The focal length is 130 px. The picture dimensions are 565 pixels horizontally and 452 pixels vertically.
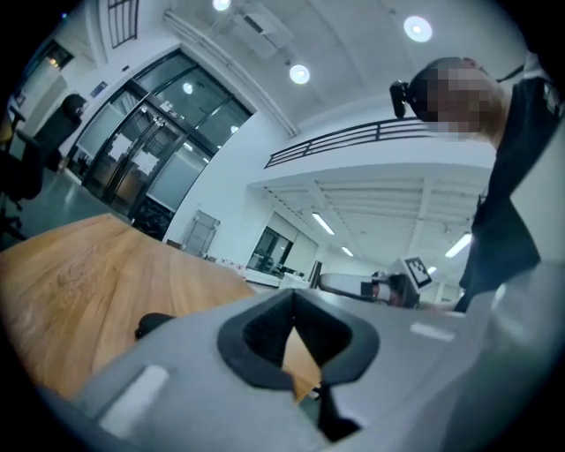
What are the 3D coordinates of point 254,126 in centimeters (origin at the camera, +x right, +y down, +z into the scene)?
(-98.0, -285.3, 332.0)

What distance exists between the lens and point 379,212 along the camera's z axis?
7.585ft

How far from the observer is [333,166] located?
1716 mm

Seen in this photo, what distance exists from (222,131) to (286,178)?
2.563 meters

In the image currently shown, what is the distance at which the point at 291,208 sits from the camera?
14.097 ft

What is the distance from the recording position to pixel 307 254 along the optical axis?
583.4 cm

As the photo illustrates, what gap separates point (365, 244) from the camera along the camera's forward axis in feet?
12.869

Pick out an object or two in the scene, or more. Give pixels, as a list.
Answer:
- case (151,325)

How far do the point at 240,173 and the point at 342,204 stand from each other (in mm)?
2645

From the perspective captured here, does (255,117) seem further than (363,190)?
Yes

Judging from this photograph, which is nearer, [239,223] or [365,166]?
[365,166]

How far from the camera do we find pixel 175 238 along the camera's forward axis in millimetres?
2441

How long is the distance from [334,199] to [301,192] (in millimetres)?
819

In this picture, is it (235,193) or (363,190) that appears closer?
(363,190)

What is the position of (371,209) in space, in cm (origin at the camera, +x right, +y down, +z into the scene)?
(163.6, -28.3, 236.9)

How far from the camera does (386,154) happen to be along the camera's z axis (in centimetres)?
125.8

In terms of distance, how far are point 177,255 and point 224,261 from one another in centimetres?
278.8

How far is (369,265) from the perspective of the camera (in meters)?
4.815
